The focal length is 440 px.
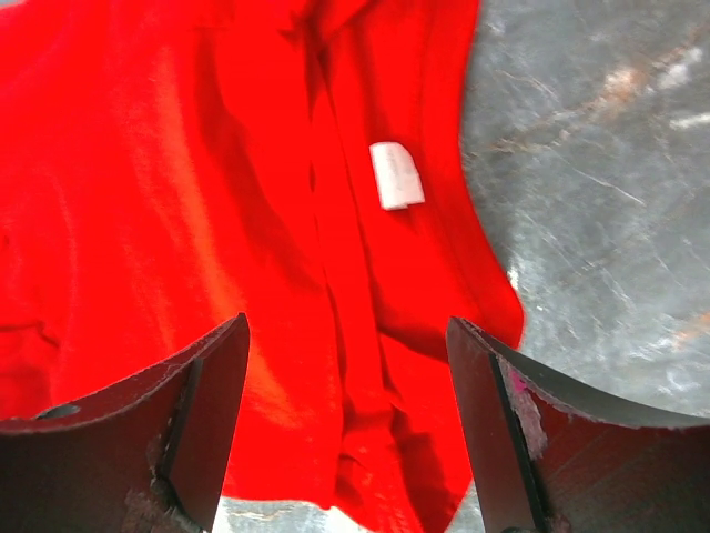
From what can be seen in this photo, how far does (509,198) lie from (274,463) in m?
0.166

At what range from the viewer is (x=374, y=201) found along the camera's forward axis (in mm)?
186

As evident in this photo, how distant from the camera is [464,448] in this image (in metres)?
0.196

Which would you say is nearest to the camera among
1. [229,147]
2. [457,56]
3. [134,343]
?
[457,56]

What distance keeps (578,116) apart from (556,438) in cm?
14.1

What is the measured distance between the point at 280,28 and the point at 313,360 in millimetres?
141

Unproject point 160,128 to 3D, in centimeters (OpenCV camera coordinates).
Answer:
(-8.5, -6.2, 19.1)

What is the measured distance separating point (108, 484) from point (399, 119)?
15.5 cm

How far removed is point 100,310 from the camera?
8.73 inches

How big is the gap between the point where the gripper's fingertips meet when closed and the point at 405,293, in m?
0.047

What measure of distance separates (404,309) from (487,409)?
84 mm

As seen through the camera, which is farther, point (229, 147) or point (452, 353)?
point (229, 147)

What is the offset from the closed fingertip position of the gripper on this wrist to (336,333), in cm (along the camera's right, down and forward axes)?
(-0.6, 0.9, 5.0)

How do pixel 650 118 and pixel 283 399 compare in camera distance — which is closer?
pixel 650 118

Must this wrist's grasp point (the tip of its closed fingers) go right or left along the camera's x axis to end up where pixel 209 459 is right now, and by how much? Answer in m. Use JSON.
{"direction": "left", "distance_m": 0.034}

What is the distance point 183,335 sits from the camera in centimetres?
21.6

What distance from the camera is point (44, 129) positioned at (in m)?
0.208

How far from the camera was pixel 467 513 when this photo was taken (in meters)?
0.218

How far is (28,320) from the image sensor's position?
9.29 inches

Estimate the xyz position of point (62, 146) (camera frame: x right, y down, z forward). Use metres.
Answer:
(-0.141, -0.059, 0.208)

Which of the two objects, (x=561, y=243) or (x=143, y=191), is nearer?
(x=561, y=243)

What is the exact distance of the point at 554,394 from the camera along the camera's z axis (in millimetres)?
82

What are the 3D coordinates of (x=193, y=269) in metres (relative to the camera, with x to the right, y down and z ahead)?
(-0.075, 0.001, 0.205)

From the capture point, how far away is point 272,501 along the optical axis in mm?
241

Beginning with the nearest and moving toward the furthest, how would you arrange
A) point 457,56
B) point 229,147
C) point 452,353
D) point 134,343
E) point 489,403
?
point 489,403 → point 452,353 → point 457,56 → point 229,147 → point 134,343

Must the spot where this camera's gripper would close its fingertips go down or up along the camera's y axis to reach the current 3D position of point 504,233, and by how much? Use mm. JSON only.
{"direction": "up", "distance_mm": 35}

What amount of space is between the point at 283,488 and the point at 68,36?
0.235m
